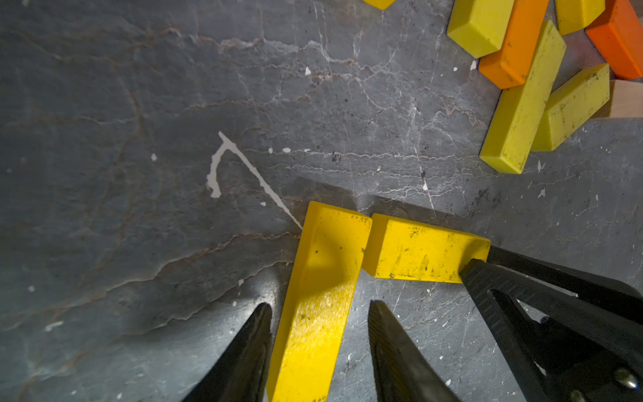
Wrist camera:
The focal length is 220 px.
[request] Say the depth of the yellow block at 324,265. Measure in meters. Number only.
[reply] 0.101
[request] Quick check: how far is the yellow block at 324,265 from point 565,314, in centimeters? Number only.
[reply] 11.0
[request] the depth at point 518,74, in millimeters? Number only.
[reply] 139
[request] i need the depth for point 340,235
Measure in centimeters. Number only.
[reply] 10.2
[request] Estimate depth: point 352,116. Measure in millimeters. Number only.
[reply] 113
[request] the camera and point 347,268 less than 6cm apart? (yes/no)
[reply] No.
